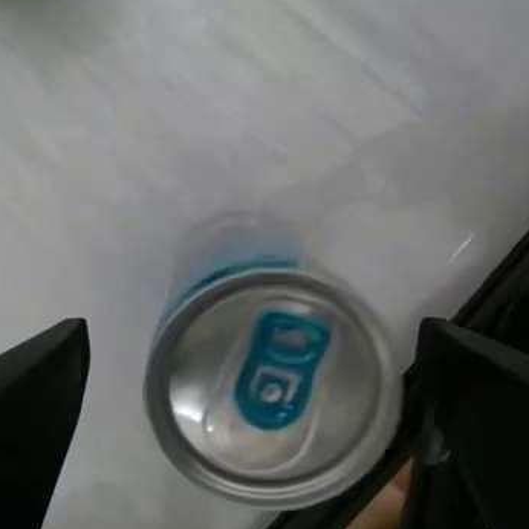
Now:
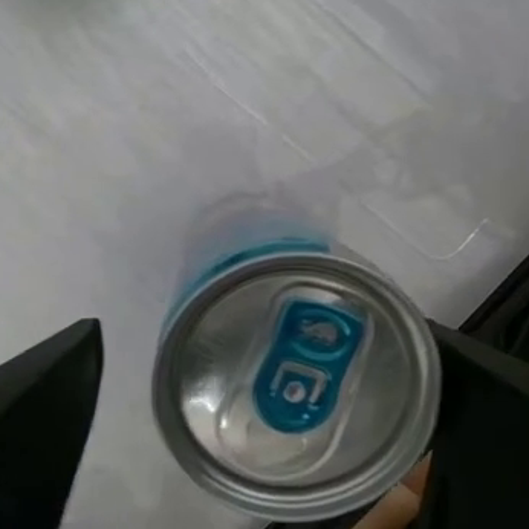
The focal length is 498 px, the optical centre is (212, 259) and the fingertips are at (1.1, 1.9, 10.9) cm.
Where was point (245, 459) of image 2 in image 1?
[230, 456]
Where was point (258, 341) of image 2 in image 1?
[237, 349]
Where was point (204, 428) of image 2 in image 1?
[192, 430]
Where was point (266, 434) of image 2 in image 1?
[248, 432]
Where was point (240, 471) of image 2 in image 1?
[227, 468]
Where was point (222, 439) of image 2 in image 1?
[209, 439]
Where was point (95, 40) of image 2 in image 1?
[88, 70]
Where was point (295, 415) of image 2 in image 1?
[273, 413]
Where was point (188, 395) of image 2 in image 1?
[178, 400]
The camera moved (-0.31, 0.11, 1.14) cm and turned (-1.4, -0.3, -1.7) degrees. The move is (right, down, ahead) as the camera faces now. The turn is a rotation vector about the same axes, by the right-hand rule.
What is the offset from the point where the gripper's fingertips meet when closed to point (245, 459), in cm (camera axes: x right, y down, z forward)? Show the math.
Same point in image 1: (230, 456)
Lens distortion: small
Corrected for the turn = (230, 456) rotated by (1.4, 0.3, 1.7) degrees = (227, 443)
Parallax in x = 227 - 245 = -18 px
Pixels from centre = 227 - 212 = 15 px
Depth = (focal length * move right - pixels from centre * move ahead) / parallax = (498 * (-0.31) - 15 * 1.14) / (-18) = (-154.38 - 17.1) / (-18) = -171.48 / (-18) = 9.5 cm
Right of the camera = (x - centre x) * depth / focal length = (245 - 212) * 9.5 / 498 = 0.6 cm
Down from the camera = (y - centre y) * depth / focal length = (459 - 259) * 9.5 / 498 = 3.8 cm
From the fingertips = (right, down, depth) - fingertips = (0.6, 3.8, 9.5) - (1.1, 1.9, 10.9) = (-0.5, 1.9, -1.4) cm
Would closing now pinch that exact spot? maybe
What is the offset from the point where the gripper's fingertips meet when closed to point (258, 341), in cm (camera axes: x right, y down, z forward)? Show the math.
Same point in image 1: (237, 349)
Lens distortion: small
Corrected for the turn = (237, 349) rotated by (1.4, 0.3, 1.7) degrees = (237, 337)
Parallax in x = 237 - 258 = -21 px
Pixels from centre = 237 - 212 = 25 px
Depth = (focal length * move right - pixels from centre * move ahead) / parallax = (498 * (-0.31) - 25 * 1.14) / (-21) = (-154.38 - 28.5) / (-21) = -182.88 / (-21) = 8.7 cm
Right of the camera = (x - centre x) * depth / focal length = (258 - 212) * 8.7 / 498 = 0.8 cm
Down from the camera = (y - centre y) * depth / focal length = (341 - 259) * 8.7 / 498 = 1.4 cm
From the fingertips = (right, down, depth) - fingertips = (0.8, 1.4, 8.7) - (1.1, 1.9, 10.9) = (-0.3, -0.5, -2.2) cm
Would closing now pinch that exact spot? maybe
